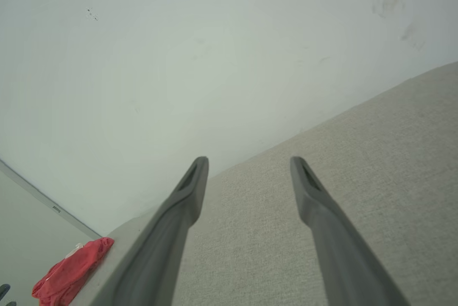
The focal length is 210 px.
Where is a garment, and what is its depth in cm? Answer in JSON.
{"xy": [60, 284], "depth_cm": 43.0}
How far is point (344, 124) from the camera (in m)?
0.379
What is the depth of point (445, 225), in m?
0.173
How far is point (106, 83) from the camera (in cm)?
63.0
